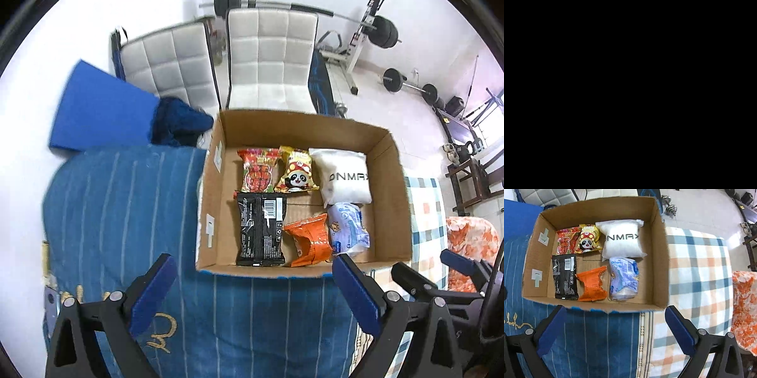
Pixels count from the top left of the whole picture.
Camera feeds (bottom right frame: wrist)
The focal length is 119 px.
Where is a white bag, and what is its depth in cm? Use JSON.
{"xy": [623, 240], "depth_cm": 26.8}
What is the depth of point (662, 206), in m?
1.115
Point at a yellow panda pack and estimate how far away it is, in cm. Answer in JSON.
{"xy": [588, 239], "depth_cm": 30.5}
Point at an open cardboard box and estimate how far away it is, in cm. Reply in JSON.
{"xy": [660, 267], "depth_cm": 24.1}
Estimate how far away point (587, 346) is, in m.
0.289
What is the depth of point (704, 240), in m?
0.303
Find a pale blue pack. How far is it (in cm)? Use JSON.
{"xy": [623, 279], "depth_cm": 25.8}
